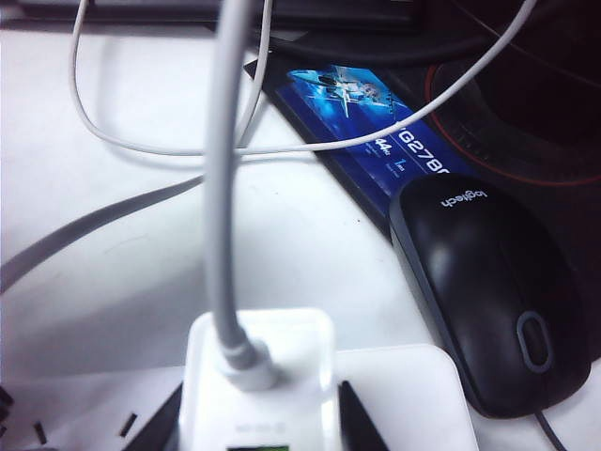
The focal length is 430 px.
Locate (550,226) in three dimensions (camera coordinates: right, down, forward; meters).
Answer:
(0.109, 0.001, 0.191)

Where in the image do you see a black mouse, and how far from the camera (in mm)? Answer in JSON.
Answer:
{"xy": [488, 292], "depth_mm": 151}

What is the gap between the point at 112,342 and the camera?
172mm

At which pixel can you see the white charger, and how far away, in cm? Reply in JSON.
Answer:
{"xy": [260, 376], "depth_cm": 8.3}

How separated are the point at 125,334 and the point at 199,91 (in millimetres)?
132

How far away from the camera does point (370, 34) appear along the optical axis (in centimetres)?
24.7

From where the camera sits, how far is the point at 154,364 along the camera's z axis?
0.170 metres

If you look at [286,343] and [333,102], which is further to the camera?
[333,102]

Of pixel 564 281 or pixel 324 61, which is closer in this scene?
pixel 564 281

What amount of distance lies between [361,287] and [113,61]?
0.188m

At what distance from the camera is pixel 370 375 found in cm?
13.9

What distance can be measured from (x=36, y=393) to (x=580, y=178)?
0.785 feet

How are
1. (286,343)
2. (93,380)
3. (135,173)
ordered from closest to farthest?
1. (286,343)
2. (93,380)
3. (135,173)

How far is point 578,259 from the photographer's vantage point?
0.185 metres

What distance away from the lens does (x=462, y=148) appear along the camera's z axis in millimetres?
210

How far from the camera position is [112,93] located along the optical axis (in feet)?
0.760

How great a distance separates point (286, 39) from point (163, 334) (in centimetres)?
17.2

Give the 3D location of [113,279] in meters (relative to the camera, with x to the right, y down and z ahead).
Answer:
(-0.083, 0.024, 0.185)

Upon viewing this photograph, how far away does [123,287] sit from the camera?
0.184 metres

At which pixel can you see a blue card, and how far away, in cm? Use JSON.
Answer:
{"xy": [362, 104], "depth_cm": 22.1}
